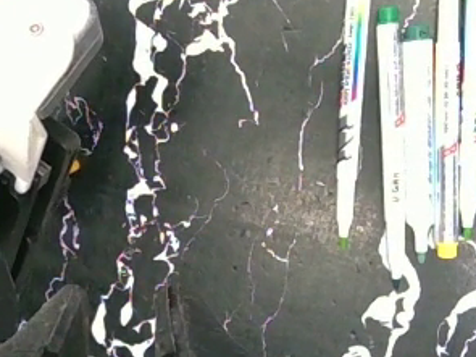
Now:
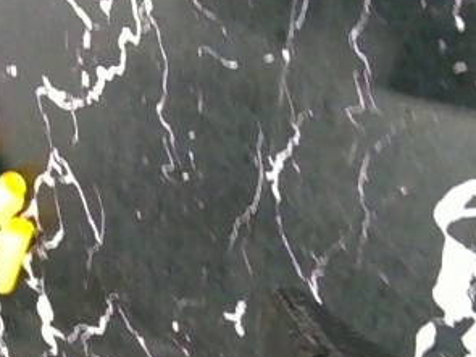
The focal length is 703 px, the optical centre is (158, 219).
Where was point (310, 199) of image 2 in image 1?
hidden
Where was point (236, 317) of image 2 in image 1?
hidden
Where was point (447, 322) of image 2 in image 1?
[142, 83]
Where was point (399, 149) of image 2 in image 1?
out of view
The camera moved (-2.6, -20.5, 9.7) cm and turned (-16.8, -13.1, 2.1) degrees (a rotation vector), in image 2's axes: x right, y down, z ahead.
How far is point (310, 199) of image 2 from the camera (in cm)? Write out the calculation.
Same point in image 1: hidden, so can't triangulate
Estimated depth ≈ 22.5 cm
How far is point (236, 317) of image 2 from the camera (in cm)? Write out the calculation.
Same point in image 1: hidden, so can't triangulate
Estimated depth ≈ 26.8 cm
